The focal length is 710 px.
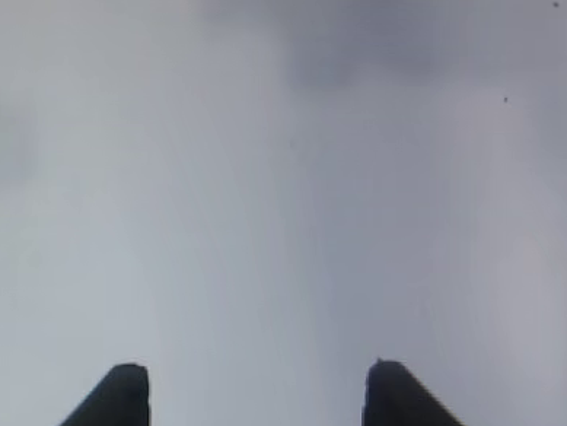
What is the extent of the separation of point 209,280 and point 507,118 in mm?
132

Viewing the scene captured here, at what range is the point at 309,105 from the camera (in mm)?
276

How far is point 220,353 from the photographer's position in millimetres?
282

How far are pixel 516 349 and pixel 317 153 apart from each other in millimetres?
114

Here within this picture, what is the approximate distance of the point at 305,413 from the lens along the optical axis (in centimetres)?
28.9

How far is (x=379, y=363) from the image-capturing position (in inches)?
11.41

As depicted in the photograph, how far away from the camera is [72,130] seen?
10.44 inches

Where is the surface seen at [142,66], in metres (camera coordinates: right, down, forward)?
(-0.053, -0.055, 0.266)

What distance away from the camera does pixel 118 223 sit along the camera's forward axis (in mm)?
271

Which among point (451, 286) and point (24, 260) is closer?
point (24, 260)

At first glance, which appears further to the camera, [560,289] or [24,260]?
[560,289]

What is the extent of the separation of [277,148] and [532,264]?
11.3 cm

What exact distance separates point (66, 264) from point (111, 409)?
182 mm

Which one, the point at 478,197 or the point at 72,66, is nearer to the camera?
the point at 72,66

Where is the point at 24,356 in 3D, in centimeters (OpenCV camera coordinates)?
(-10.0, 5.5, 27.2)

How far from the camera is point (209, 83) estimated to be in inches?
10.63

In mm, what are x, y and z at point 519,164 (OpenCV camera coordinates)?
(92, -19, 288)

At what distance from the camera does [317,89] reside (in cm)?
27.5

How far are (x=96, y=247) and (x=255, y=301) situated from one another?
0.065 metres

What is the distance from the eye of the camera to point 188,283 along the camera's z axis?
0.909 feet

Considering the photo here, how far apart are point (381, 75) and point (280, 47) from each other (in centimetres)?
4.0
